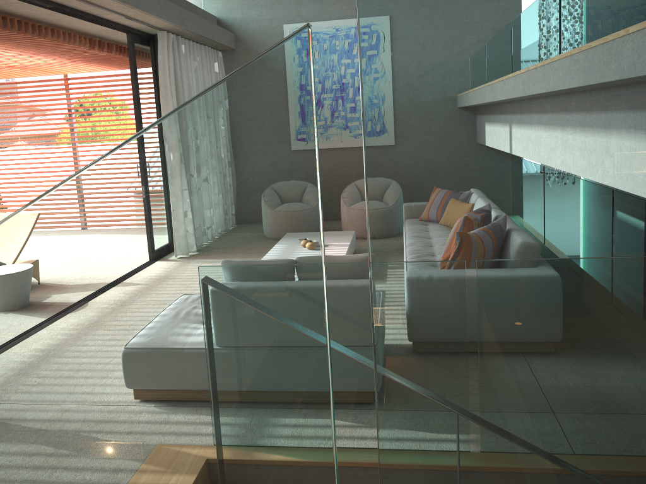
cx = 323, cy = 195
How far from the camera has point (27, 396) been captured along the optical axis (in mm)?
617

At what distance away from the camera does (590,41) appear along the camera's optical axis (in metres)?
0.49

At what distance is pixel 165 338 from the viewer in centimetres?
58

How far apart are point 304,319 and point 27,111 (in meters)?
11.0

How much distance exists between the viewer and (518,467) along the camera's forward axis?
552 millimetres

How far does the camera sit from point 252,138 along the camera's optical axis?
543 mm

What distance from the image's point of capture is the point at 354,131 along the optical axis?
30.1 feet

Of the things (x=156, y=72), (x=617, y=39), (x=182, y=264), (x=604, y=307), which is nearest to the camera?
(x=617, y=39)

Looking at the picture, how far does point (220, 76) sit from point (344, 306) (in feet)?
23.4

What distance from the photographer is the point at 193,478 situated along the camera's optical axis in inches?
23.8

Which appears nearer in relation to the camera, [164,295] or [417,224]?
[417,224]

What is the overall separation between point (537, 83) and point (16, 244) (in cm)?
55

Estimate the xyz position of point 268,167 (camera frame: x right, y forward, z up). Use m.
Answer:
(-0.05, 0.54, 0.03)

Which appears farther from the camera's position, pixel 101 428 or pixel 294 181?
pixel 101 428

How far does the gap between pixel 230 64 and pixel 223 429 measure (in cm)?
919

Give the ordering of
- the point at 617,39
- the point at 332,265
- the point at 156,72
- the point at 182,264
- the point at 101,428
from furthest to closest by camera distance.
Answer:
the point at 156,72 → the point at 332,265 → the point at 101,428 → the point at 182,264 → the point at 617,39

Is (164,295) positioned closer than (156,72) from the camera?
Yes

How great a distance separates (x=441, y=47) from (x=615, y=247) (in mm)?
243

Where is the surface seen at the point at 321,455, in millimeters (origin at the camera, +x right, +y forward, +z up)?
(-2, 579, -270)

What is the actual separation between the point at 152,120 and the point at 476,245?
24.5 feet

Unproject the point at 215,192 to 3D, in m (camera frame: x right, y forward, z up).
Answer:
(-0.11, 0.55, 0.00)

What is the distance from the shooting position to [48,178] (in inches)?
682

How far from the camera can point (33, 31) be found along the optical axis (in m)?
6.03
